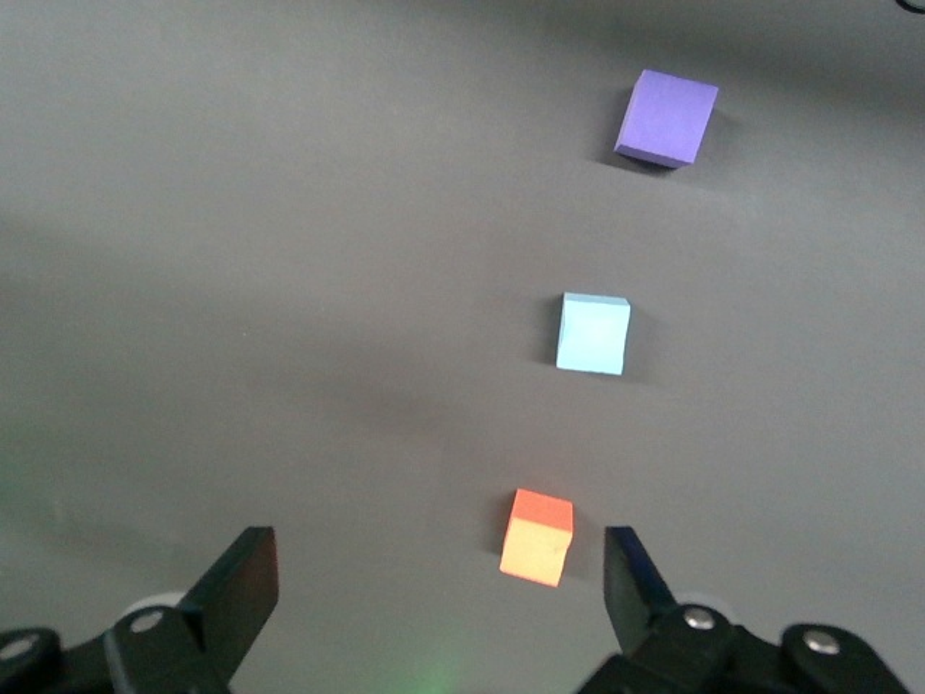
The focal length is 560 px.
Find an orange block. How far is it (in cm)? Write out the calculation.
Position in the image: (538, 538)
Opposite edges: (528, 579), (548, 496)
Span in the image = √((548 − 528)² + (579 − 496)²) = 85 px
True span ≈ 8.5 cm
Distance from the camera = focal length × true span ÷ span in the image = 560 × 8.5 ÷ 85 = 56.0 cm
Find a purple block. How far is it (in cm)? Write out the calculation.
Position in the image: (669, 109)
Opposite edges: (629, 107), (703, 131)
Span in the image = √((703 − 629)² + (131 − 107)²) = 78 px
True span ≈ 6.3 cm
Distance from the camera = focal length × true span ÷ span in the image = 560 × 6.3 ÷ 78 = 45.2 cm
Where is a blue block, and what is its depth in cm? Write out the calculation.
Position in the image: (596, 321)
Opposite edges: (589, 370), (598, 297)
Span in the image = √((598 − 589)² + (370 − 297)²) = 74 px
True span ≈ 6.6 cm
Distance from the camera = focal length × true span ÷ span in the image = 560 × 6.6 ÷ 74 = 49.9 cm
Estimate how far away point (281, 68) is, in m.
0.542
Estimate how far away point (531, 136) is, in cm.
52.1
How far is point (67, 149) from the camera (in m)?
0.593
